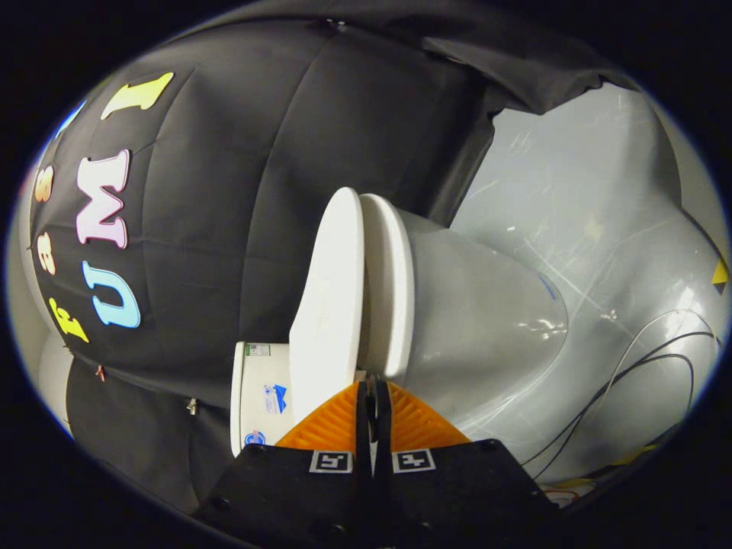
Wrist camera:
What's the depth of the spot at (573, 381) in this frame?
Answer:
26cm
Find the depth of the spot at (210, 208).
Answer:
57cm
Camera distance of the spot at (191, 268)?
Answer:
65cm
what is distance of the spot at (268, 447) to the camera
Answer:
7cm
Estimate how far from the lens the spot at (335, 174) is.
Answer:
62cm
Could you estimate how far the spot at (237, 219) is from the camera?
Answer:
62cm
Please give distance of the spot at (465, 452) from the spot at (268, 447).
Answer:
7cm
Give me the depth of the spot at (465, 452).
Answer:
6cm
